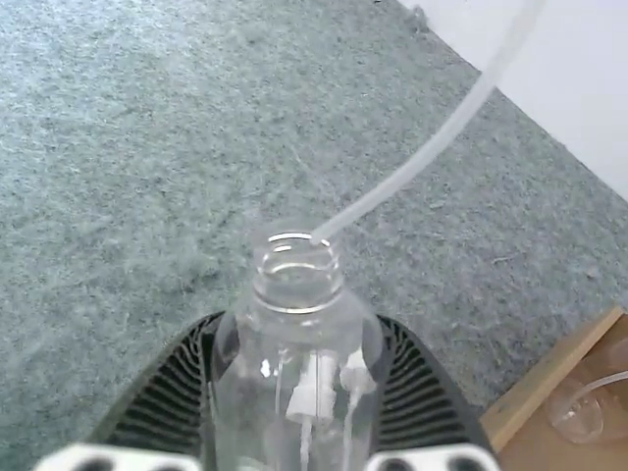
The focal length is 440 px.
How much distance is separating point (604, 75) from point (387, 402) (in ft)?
1.393

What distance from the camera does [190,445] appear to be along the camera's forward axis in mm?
80

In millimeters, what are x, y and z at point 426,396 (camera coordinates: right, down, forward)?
(23, 32, 88)

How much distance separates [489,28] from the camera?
1.443 feet

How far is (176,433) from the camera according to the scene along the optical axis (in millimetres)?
81

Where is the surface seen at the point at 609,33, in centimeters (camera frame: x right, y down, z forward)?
(25.4, -17.0, 37.7)

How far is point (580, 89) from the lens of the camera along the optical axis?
1.327 feet

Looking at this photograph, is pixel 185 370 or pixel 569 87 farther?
pixel 569 87

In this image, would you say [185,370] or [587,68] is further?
[587,68]

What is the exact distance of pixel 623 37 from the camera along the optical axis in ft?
1.216

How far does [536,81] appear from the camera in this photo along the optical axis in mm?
426

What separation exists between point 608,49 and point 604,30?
0.053 ft

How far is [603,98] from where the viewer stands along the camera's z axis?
39.5 cm

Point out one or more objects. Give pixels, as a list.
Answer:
- box (549, 393)
- clear open bottle (295, 384)
- dip tube (422, 158)

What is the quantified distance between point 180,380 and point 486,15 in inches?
18.36

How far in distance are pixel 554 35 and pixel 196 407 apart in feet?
1.503

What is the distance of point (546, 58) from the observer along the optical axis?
41.7 centimetres
